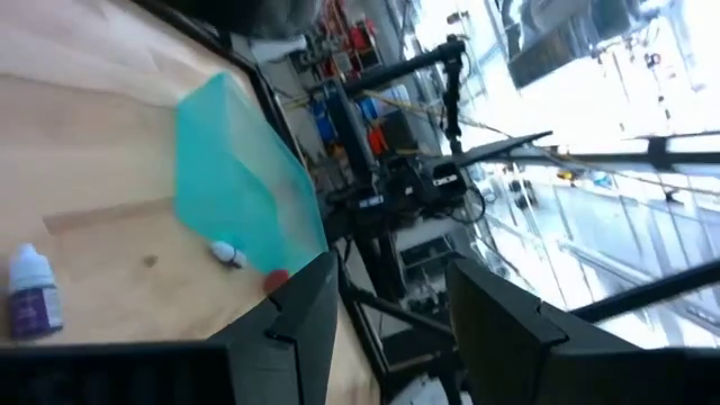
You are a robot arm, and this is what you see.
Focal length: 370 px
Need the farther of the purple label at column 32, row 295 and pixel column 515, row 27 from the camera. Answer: Pixel column 515, row 27.
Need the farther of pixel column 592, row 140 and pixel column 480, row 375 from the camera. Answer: Pixel column 592, row 140.
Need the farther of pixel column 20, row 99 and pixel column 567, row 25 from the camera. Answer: Pixel column 567, row 25.
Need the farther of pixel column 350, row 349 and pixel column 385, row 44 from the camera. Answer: Pixel column 385, row 44.
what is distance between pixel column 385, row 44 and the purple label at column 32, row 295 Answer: Approx. 3.69 m.
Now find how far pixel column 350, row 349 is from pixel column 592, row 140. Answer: Approx. 3.29 m.
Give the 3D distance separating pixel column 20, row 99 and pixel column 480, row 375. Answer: Approx. 0.25 m.
